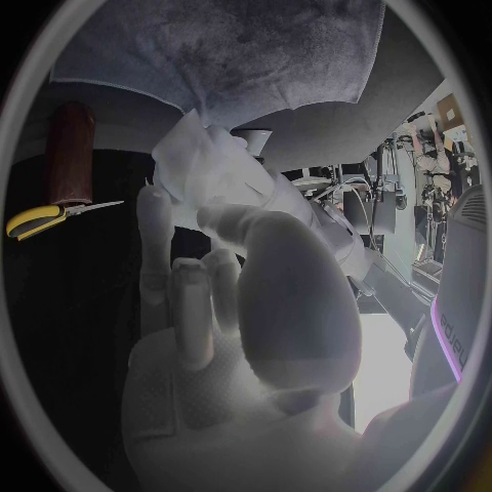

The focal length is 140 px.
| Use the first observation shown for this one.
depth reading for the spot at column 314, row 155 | 433 mm. |
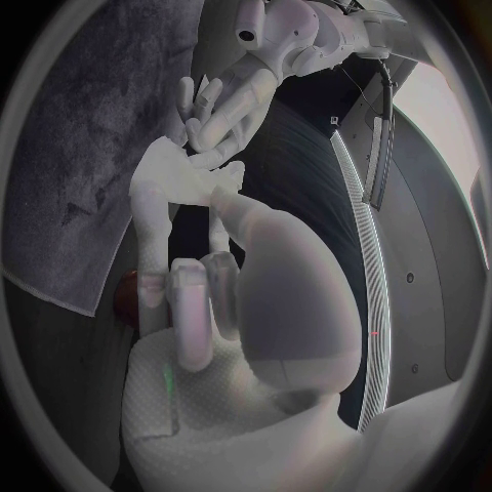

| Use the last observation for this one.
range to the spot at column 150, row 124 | 137 mm. |
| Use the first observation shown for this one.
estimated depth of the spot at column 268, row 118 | 238 mm. |
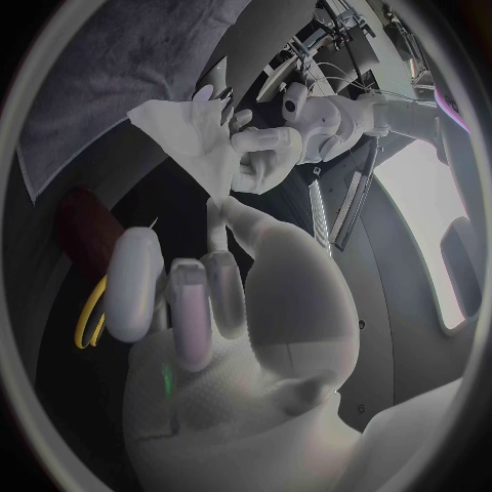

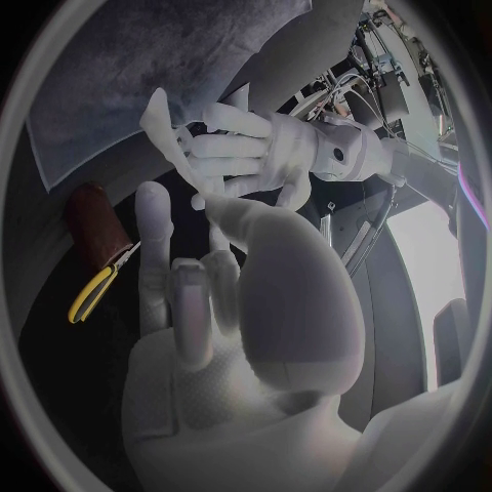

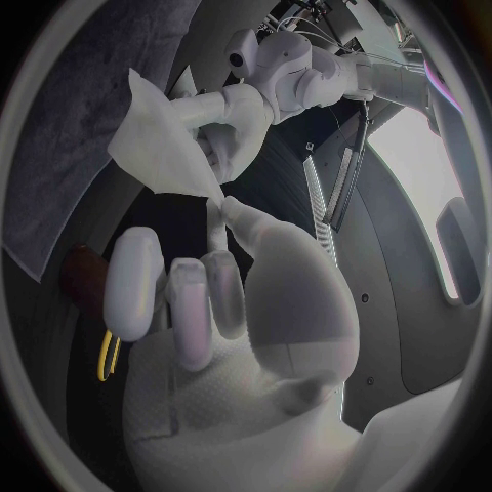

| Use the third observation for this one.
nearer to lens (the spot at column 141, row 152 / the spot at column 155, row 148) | The spot at column 141, row 152. |
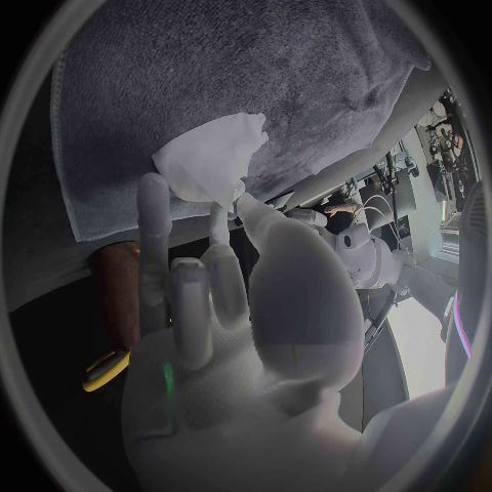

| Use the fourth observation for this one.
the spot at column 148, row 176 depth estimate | 283 mm. |
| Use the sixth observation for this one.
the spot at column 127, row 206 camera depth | 94 mm. |
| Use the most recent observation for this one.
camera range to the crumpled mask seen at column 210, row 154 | 87 mm. |
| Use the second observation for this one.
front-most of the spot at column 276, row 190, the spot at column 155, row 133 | The spot at column 155, row 133. |
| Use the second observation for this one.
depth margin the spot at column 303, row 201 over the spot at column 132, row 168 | 1051 mm. |
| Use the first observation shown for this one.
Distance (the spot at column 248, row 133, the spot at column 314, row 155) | 298 mm. |
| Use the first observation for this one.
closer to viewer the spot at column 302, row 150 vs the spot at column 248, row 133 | The spot at column 248, row 133. |
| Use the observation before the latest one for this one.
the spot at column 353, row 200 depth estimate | 1423 mm. |
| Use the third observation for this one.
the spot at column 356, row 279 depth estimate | 1260 mm. |
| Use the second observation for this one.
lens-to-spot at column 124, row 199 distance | 143 mm. |
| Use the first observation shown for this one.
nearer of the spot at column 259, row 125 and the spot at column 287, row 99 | The spot at column 287, row 99. |
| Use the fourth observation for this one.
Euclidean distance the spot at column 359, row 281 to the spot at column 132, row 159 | 2118 mm. |
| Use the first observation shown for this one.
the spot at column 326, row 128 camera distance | 261 mm. |
